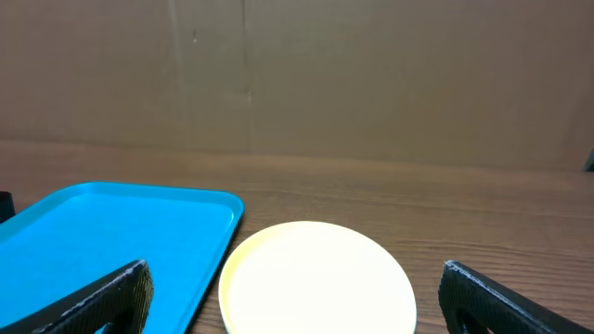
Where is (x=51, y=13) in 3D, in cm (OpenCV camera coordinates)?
(-48.1, -30.2, 59.1)

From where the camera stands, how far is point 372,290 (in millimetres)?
300

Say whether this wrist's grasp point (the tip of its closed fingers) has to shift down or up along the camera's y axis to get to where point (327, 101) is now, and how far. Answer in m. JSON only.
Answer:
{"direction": "up", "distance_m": 0.161}

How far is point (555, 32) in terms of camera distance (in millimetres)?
498

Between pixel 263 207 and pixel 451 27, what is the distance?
0.442m

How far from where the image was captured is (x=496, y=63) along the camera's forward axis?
528mm

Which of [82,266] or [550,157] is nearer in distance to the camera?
[82,266]

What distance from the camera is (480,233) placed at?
0.408 metres

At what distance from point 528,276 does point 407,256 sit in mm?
131

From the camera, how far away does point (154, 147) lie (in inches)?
26.85

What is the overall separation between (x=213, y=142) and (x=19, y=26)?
1.488 feet

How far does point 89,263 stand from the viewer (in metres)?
0.343

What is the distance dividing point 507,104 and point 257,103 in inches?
18.64

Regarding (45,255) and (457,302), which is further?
(45,255)

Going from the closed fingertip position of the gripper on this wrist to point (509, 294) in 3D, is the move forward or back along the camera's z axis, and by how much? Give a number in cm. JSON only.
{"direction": "back", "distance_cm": 2.6}

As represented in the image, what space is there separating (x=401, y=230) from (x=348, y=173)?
178 mm

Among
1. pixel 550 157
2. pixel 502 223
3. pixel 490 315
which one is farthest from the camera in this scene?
pixel 550 157

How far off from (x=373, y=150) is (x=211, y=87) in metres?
0.356

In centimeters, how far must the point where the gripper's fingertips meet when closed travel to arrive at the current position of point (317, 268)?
24.7

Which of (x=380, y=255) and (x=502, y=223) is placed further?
(x=502, y=223)

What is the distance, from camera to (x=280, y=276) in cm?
31.5

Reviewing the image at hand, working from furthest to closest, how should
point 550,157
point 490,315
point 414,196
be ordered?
1. point 550,157
2. point 414,196
3. point 490,315

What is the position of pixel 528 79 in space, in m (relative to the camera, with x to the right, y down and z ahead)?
(0.418, -0.155, 0.532)

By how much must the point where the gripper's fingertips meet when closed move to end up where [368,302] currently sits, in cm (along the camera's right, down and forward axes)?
(7.1, 9.8, 19.5)

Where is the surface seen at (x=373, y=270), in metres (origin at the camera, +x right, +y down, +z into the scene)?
(0.084, 0.110, 0.317)

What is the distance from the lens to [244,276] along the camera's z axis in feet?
0.998

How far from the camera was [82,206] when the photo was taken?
45.1 cm
